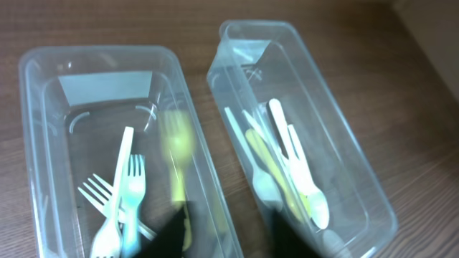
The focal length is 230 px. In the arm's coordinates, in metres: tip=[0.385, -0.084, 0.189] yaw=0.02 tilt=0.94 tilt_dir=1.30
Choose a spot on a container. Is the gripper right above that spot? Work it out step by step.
Container: at (101, 89)
Going straight down, the gripper lands at: (163, 227)
Gap right in the picture ~ -0.091 m
Gap up in the picture ~ 0.141 m
Picture right, in the arm's axes = (cos(yaw), sin(yaw)) = (cos(0.02), sin(0.02)) = (1.000, 0.020)
Picture up, in the arm's axes = (-sin(yaw), cos(yaw)) = (-0.020, 1.000)
Move = gap right * picture right + gap up * picture up = -0.091 * (1.000, 0.020) + 0.141 * (-0.020, 1.000) = (-0.094, 0.139) m
Goal = tip + move = (0.385, -0.084) + (-0.094, 0.139) = (0.291, 0.055) m
Length of the move = sqrt((-0.094)**2 + 0.139**2) = 0.168 m
Lined up (within 0.02 m)? 0.168 >= 0.02, so no
